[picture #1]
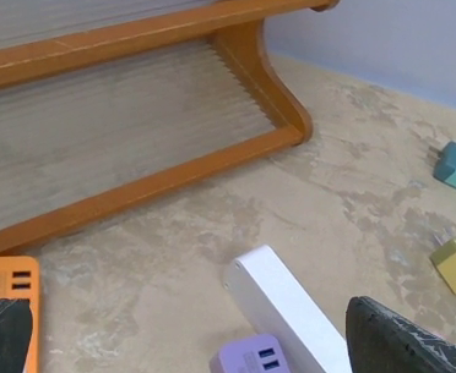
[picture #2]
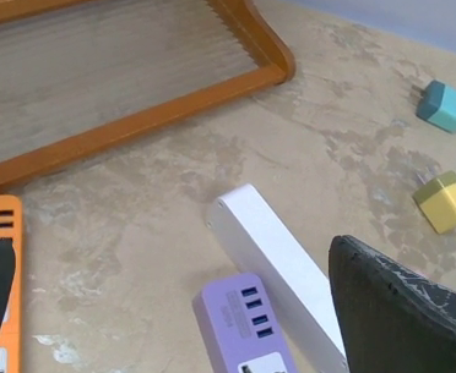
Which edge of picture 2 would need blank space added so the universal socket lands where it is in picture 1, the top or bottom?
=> Top
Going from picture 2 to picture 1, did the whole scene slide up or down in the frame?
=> Down
